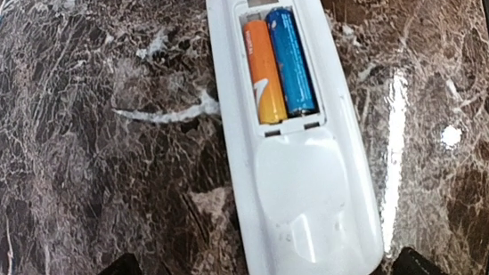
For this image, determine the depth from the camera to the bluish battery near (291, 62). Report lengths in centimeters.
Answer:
Roughly 11.1 centimeters.
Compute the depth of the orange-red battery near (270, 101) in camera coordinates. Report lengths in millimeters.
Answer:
Roughly 108 millimeters.
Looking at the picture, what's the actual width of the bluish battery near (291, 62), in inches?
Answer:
Roughly 0.4 inches.
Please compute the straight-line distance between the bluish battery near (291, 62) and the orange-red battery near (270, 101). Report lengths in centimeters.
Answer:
Roughly 1.6 centimeters.
